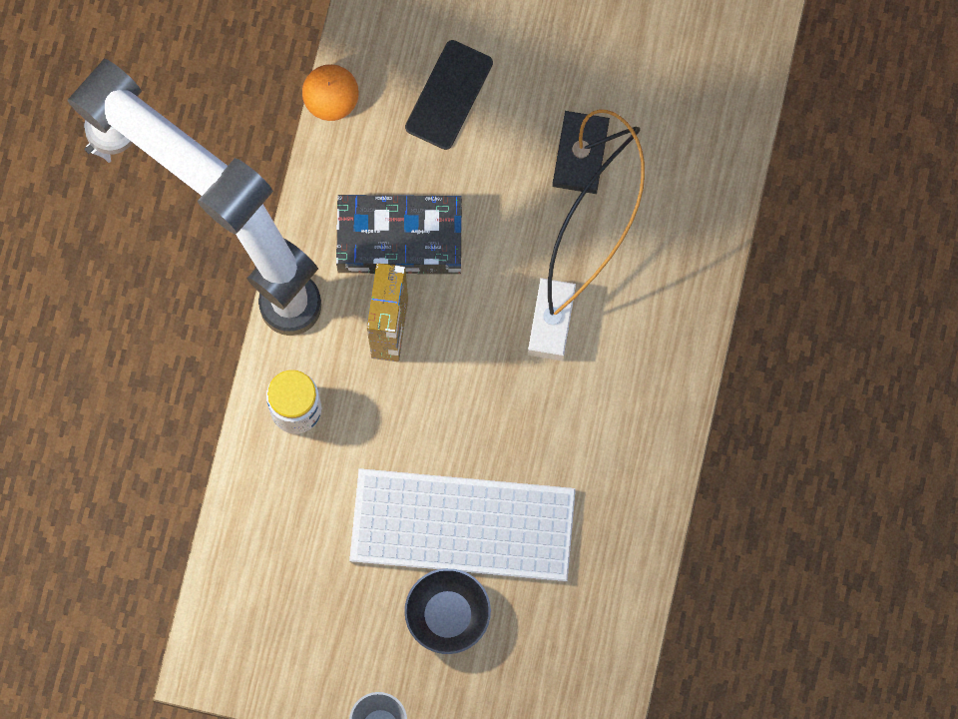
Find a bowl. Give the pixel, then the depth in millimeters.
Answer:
(447, 611), 4435 millimeters

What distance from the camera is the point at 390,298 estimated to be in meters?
4.338

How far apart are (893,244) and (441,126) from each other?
114.3 centimetres

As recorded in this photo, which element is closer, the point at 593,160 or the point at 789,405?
the point at 593,160

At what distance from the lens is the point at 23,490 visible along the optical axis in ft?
17.523

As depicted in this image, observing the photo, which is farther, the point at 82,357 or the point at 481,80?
the point at 82,357

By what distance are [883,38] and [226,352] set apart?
124.0 cm

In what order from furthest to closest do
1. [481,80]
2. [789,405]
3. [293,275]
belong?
[789,405] → [481,80] → [293,275]

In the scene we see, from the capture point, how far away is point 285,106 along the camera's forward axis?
548.1cm

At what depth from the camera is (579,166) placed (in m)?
4.547

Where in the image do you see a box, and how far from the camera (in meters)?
(399,233), 4.495 meters

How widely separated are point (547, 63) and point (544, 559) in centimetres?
71.7

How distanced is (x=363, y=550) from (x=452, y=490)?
14.8 centimetres

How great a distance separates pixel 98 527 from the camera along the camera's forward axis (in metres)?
5.328

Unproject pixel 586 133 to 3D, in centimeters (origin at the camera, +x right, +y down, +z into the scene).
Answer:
(15.1, -31.9, 455.7)

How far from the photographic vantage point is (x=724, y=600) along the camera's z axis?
5.301m

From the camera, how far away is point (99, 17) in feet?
18.094

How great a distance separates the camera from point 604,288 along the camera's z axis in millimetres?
4536

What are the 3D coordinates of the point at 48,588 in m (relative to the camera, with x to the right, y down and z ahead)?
(-0.708, 0.377, 5.306)
